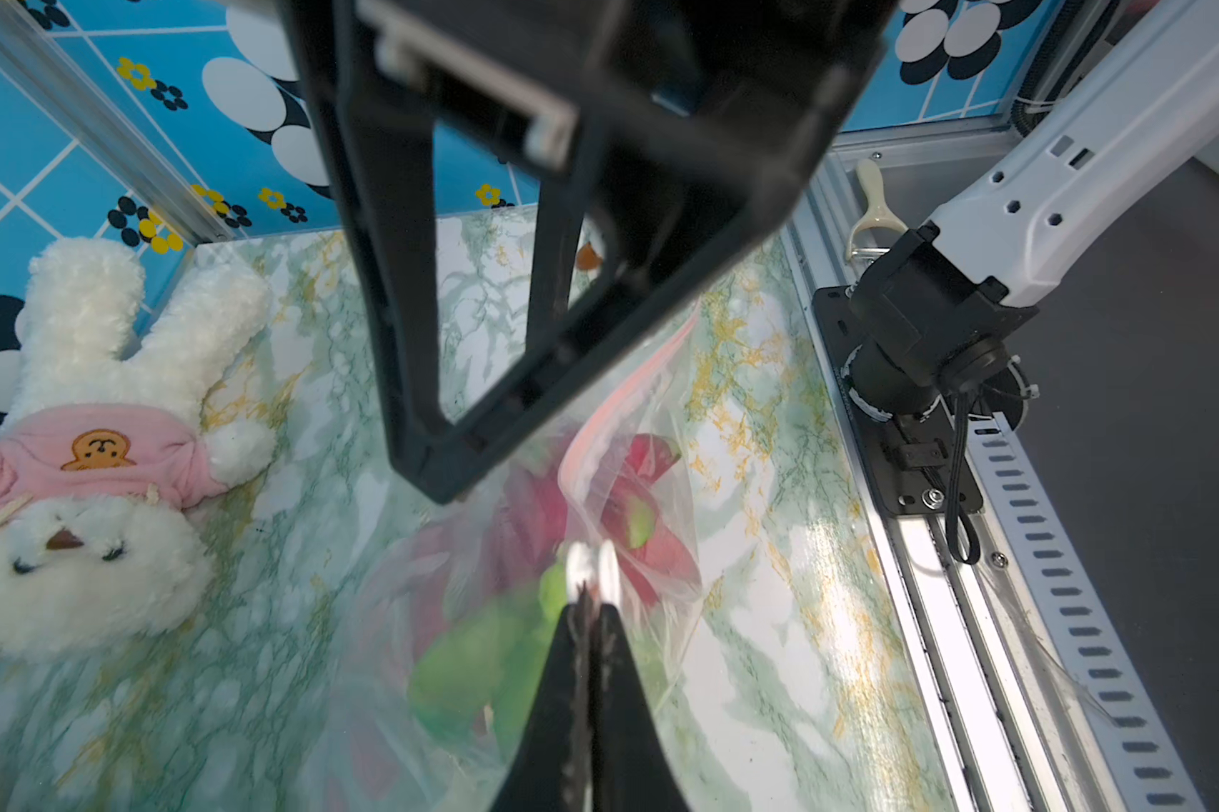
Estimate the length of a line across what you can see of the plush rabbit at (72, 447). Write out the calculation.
Real size ≈ 30.1 cm
Endpoints: (64, 239), (80, 649)
Size in the image = √((80 − 64)² + (649 − 239)²) = 410 px
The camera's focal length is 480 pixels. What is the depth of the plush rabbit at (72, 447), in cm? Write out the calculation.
Distance = focal length × real size / size in the image = 480 × 30.1 / 410 = 35.2 cm
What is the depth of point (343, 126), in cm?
6.6
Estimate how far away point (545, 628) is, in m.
0.11
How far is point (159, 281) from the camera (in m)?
0.58
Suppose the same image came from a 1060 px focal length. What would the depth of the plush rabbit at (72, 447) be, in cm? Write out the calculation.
Distance = focal length × real size / size in the image = 1060 × 30.1 / 410 = 77.8 cm
